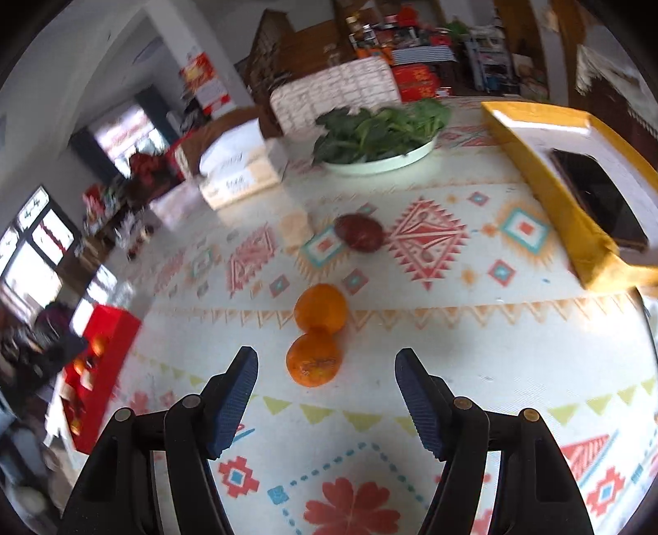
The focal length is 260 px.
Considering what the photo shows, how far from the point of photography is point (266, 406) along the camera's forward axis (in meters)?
0.152

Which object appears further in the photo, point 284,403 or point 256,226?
point 256,226

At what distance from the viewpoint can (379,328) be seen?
163 mm

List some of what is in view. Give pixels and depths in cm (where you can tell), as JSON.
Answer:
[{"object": "gold box", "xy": [565, 214]}, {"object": "red tray", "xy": [109, 351]}, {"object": "dark fruit", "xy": [359, 232], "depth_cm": 19.7}]

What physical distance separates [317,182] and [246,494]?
13.67 inches

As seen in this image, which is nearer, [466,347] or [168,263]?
[466,347]

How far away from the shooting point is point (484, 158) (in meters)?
0.243

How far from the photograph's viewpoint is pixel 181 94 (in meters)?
4.761

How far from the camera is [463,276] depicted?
0.163 meters

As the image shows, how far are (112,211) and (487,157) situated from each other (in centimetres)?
433.0

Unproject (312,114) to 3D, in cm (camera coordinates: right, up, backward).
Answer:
(-5.3, 51.0, -73.5)

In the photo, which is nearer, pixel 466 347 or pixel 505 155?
pixel 466 347

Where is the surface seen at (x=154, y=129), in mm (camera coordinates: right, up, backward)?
(-4531, 3735, -4767)

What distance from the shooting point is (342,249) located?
227mm

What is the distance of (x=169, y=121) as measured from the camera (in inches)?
202.23

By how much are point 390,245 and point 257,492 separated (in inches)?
8.38

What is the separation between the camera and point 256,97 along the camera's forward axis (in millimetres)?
2561

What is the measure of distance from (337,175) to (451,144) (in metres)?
0.165
